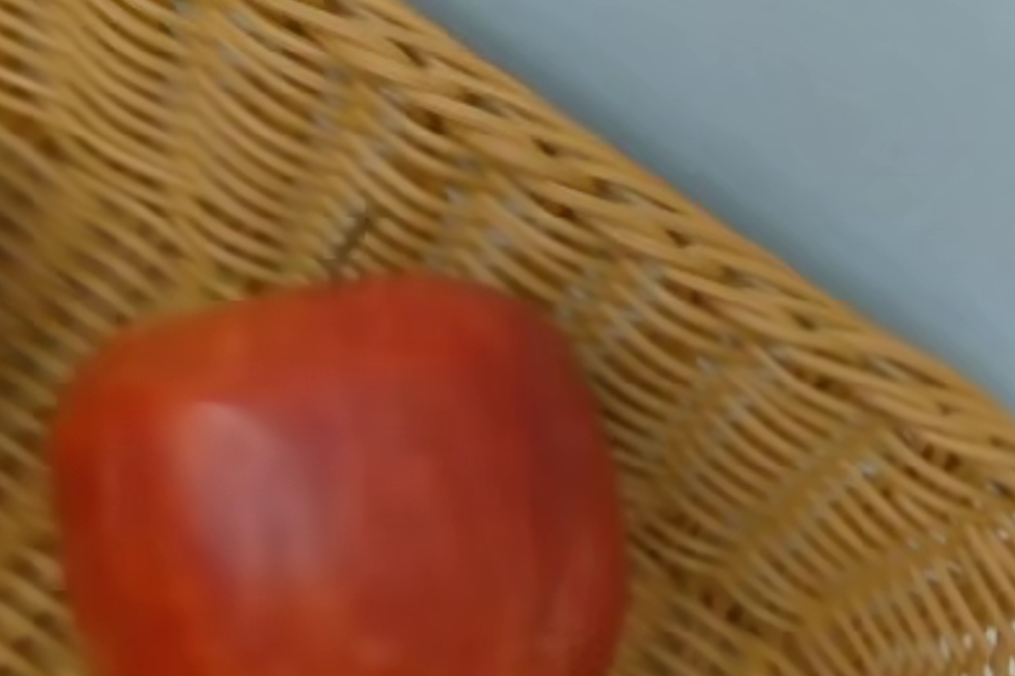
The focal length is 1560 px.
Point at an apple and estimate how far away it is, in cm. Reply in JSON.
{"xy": [343, 537], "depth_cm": 18.9}
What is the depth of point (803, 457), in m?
0.253
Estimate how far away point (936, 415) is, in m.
0.236
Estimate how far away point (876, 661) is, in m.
0.275
